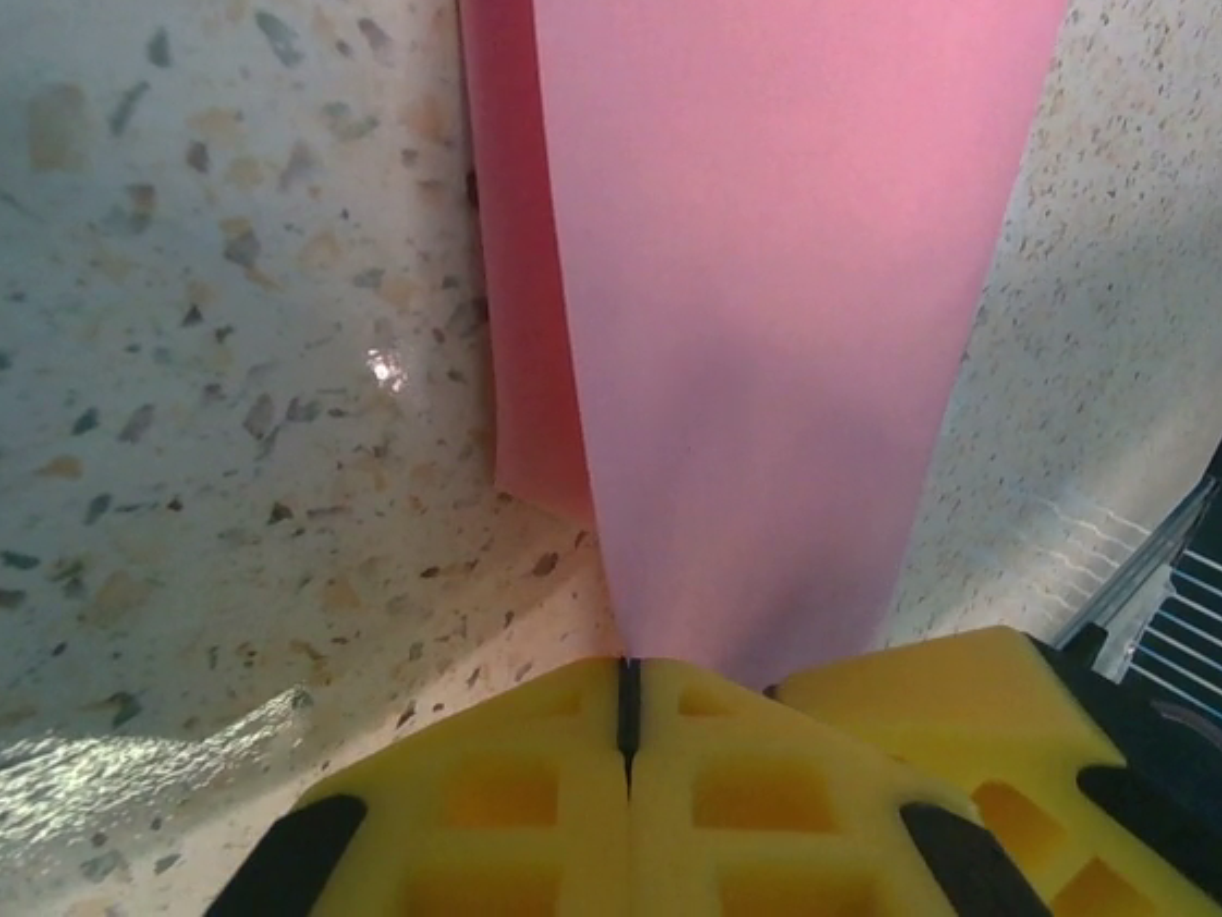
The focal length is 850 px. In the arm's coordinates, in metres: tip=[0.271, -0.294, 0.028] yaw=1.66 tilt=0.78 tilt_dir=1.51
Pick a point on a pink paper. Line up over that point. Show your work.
Pink paper: at (796, 66)
Going straight down, the gripper lands at: (528, 615)
Error right in the image: about 0.038 m
Error up in the image: about 0.059 m
Image right, in the arm's axes = (cos(yaw), sin(yaw)) = (cos(1.66), sin(1.66)) = (-0.089, 0.996)
Image up, in the arm's axes = (-sin(yaw), cos(yaw)) = (-0.996, -0.089)
Move = error right * image right + error up * image up = 0.038 * (-0.089, 0.996) + 0.059 * (-0.996, -0.089) = (-0.062, 0.033) m
Target = tip + move = (0.271, -0.294) + (-0.062, 0.033) = (0.209, -0.261) m
Length of the move = sqrt((-0.062)^2 + 0.033^2) = 0.070 m
Lined up before the move (within 0.02 m)? 0.070 >= 0.02, so no
